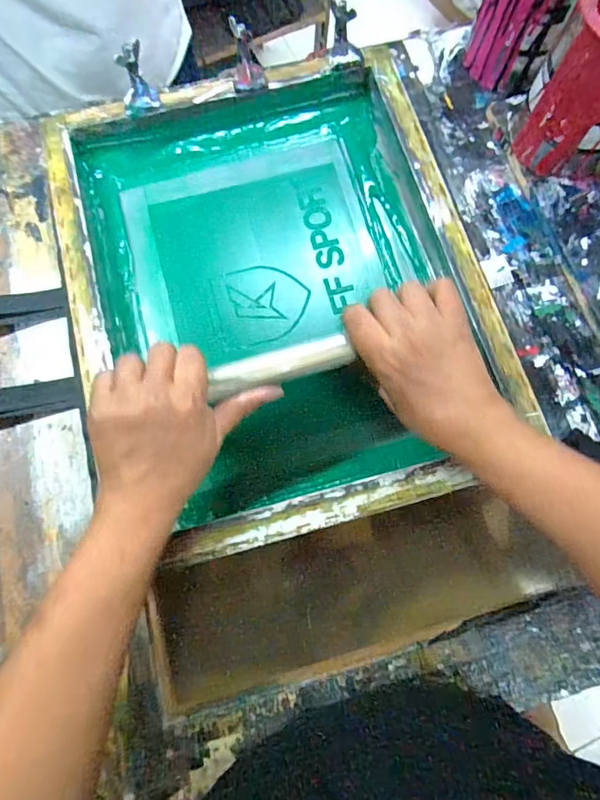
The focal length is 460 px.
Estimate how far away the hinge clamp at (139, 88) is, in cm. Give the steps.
Endpoints: (126, 42), (146, 114)
Physical span ≈ 8.0 cm
Span in the image = sqrt((146 - 126)^2 + (114 - 42)^2) = 75 px
Distance from the camera = focal length * physical span / span in the image = 460 * 8.0 / 75 = 49.1 cm
